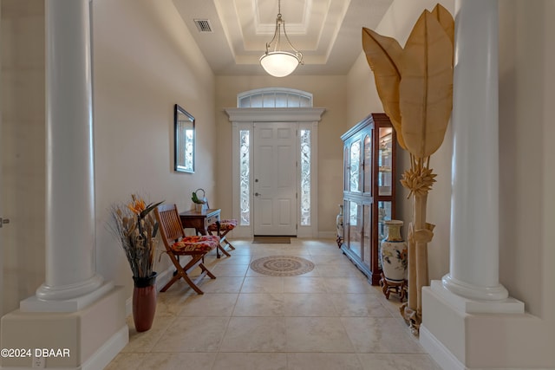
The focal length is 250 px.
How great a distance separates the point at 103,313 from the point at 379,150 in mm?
2757

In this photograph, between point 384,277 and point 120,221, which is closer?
point 120,221

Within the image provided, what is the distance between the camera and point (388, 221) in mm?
2426

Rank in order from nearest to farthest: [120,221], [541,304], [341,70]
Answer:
[541,304] → [120,221] → [341,70]

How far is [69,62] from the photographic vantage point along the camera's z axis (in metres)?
1.50

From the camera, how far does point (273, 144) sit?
5.09 m

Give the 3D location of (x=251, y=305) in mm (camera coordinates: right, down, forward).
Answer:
(-232, 1095, 2299)

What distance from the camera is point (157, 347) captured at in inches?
67.5

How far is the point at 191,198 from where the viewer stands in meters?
3.69

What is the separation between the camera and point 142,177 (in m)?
2.41

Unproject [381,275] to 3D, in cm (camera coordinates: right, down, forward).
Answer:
(105, 90, 253)

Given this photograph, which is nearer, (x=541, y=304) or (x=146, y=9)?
(x=541, y=304)

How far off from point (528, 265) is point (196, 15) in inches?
160

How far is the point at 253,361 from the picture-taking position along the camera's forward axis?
1.58 meters

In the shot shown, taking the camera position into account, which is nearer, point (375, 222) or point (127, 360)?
point (127, 360)

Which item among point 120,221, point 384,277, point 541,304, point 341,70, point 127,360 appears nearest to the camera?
point 541,304

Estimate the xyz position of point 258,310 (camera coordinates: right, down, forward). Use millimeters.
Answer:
(-162, 1094, 2201)

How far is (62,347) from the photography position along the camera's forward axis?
4.60ft

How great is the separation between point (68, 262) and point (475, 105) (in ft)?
8.43

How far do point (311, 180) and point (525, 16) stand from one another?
3.82 m

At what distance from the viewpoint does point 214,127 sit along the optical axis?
5.00 meters

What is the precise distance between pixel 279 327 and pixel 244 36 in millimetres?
4284

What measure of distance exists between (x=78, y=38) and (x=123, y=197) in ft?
3.80
